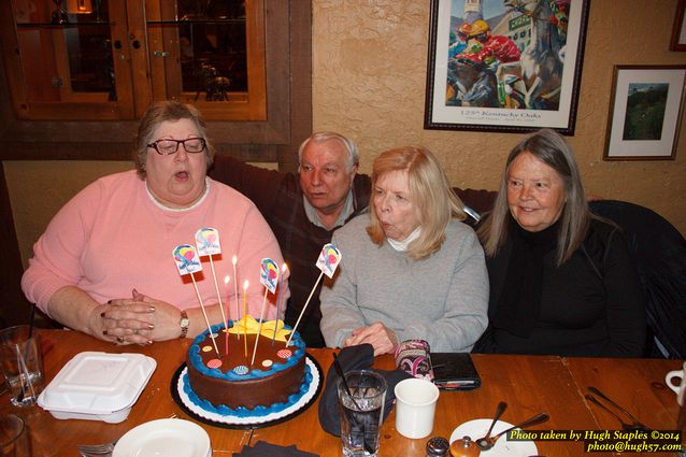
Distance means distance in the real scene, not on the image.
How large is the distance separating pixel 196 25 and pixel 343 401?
97.7 inches

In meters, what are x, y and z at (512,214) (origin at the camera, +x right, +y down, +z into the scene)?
(0.68, -0.06, 2.09)

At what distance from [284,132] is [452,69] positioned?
987 millimetres

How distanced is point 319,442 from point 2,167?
2968mm

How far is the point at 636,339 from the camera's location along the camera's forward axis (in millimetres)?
1933

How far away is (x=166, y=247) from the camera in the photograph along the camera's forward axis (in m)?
2.01

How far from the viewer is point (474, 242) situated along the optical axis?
203 cm

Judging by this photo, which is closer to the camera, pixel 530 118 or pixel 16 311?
pixel 530 118

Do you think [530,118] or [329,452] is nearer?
[329,452]

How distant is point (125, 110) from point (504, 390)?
2.62 m

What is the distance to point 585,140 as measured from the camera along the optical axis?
113 inches

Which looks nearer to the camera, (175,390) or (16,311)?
(175,390)

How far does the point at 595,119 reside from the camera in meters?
2.83

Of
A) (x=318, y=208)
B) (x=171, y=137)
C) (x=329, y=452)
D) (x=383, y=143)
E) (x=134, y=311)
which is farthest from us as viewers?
(x=383, y=143)

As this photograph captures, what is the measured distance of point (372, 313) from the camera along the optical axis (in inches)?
79.5

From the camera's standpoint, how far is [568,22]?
269 cm

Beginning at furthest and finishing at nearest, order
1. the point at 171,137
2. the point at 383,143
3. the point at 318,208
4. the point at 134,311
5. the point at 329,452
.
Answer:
the point at 383,143 → the point at 318,208 → the point at 171,137 → the point at 134,311 → the point at 329,452

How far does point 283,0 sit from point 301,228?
1.24m

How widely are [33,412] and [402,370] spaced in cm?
100

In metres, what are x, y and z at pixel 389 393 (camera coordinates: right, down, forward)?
(0.13, 0.44, 1.39)

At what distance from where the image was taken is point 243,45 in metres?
2.91

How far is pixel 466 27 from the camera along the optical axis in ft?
8.96

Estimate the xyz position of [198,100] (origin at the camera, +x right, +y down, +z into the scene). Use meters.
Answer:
(-0.85, -0.75, 3.05)
